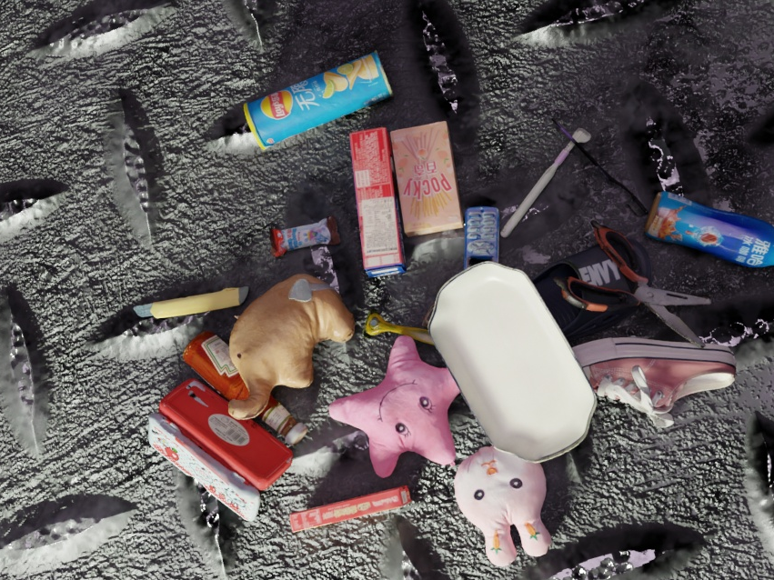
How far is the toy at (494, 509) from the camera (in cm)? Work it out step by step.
Edge pixels: (499, 449), (499, 566)
Physical size ≈ 15.5 cm
Size in pixels = 566 − 449 = 117 px
Focal length ≈ 830 px
Distance from the camera = focal length × physical size ÷ size in pixels = 830 × 15.5 ÷ 117 = 110.0 cm
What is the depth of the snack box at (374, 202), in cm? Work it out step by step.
Edge pixels: (368, 128), (386, 275)
Physical size ≈ 21.1 cm
Size in pixels = √((386 − 368)² + (275 − 128)²) = 148 px
Distance from the camera = focal length × physical size ÷ size in pixels = 830 × 21.1 ÷ 148 = 118.3 cm
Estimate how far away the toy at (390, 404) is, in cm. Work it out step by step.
Edge pixels: (373, 387), (453, 465)
Physical size ≈ 15.0 cm
Size in pixels = √((453 − 373)² + (465 − 387)²) = 112 px
Distance from the camera = focal length × physical size ÷ size in pixels = 830 × 15.0 ÷ 112 = 111.2 cm
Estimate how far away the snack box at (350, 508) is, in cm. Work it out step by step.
Edge pixels: (289, 524), (410, 495)
Physical size ≈ 16.6 cm
Size in pixels = √((410 − 289)² + (524 − 495)²) = 124 px
Distance from the camera = focal length × physical size ÷ size in pixels = 830 × 16.6 ÷ 124 = 111.1 cm
